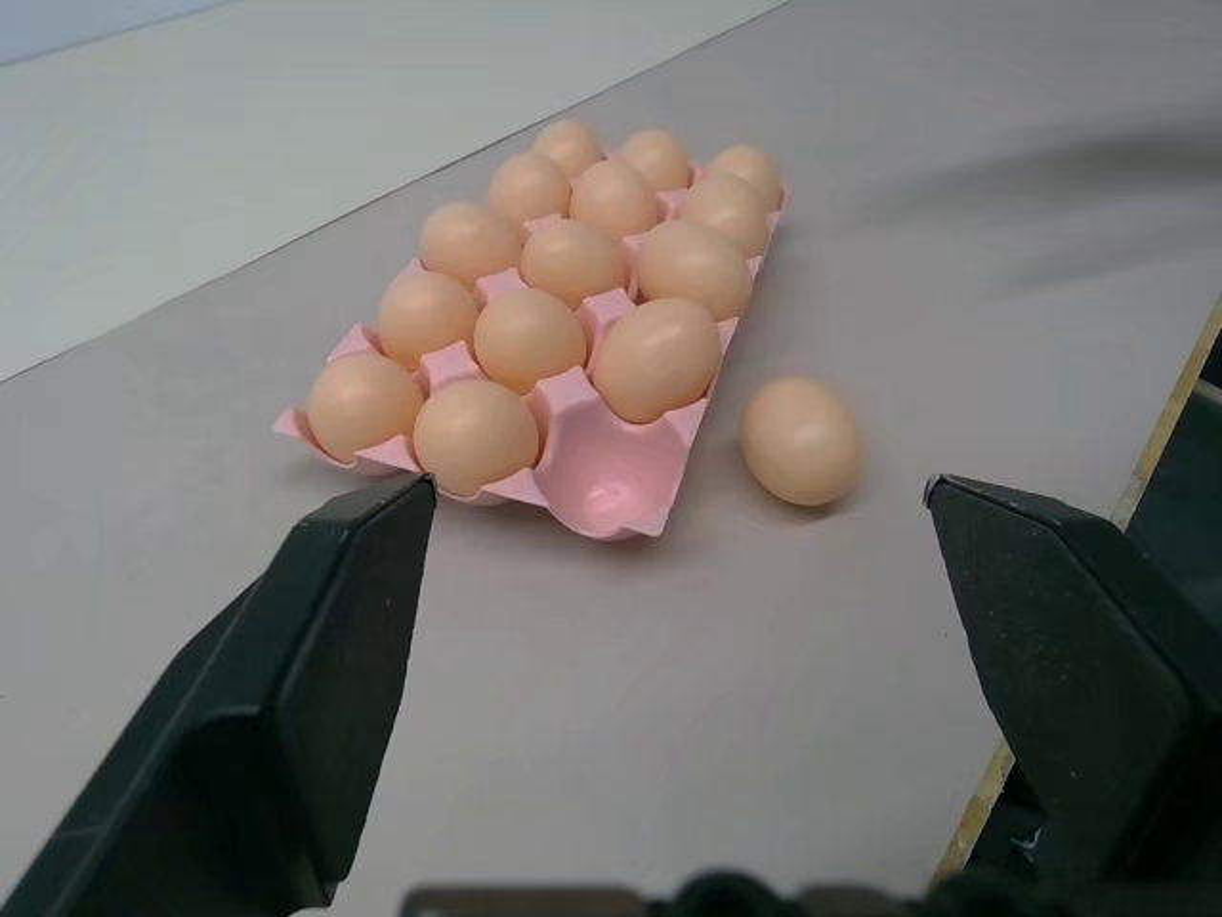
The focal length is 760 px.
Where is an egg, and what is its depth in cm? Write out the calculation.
Pixel: (659, 354)
Edge pixels: (603, 396), (713, 323)
Size in the image = √((713 − 603)² + (396 − 323)²) = 132 px
Real size ≈ 4.5 cm
Depth = focal length × real size ÷ size in the image = 760 × 4.5 ÷ 132 = 25.9 cm
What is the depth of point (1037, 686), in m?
0.079
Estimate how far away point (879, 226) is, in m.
0.374
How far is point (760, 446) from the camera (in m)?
0.245
